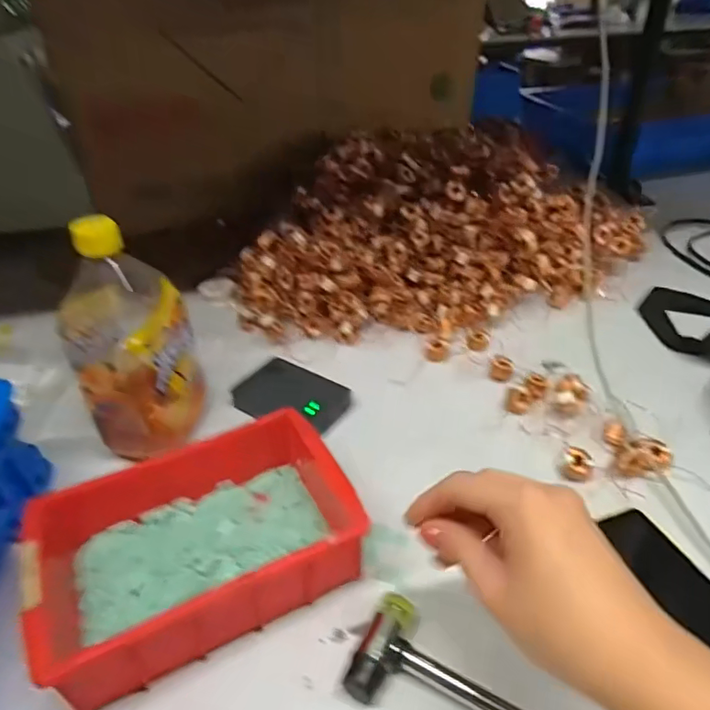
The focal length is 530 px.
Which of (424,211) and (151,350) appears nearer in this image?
(151,350)

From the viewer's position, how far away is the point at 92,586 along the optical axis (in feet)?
1.20

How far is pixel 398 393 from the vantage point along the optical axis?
52.2 cm

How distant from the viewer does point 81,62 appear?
0.67 metres

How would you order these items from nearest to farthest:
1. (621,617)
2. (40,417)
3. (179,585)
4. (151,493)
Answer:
(621,617)
(179,585)
(151,493)
(40,417)

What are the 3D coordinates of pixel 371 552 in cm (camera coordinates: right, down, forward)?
(1.2, 14.4, 38.7)

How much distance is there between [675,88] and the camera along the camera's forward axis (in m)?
1.23

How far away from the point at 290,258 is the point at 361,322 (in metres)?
0.12

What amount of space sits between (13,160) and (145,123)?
37.2cm

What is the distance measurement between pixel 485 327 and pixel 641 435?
0.20 m

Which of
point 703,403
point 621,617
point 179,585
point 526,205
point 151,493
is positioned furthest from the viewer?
point 526,205

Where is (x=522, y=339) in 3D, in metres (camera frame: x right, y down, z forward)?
(0.180, -0.016, 0.569)

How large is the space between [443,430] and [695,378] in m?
0.26

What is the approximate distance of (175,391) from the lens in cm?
45.0

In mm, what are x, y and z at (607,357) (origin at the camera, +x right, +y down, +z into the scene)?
(267, 2, 561)

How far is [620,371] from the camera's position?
21.35 inches

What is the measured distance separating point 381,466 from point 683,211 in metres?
1.14

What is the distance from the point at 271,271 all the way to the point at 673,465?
442mm

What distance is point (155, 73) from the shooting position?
740mm

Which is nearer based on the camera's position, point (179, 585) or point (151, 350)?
point (179, 585)

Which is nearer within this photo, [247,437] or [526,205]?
[247,437]

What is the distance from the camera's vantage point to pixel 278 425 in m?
0.43

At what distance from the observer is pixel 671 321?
1.934ft
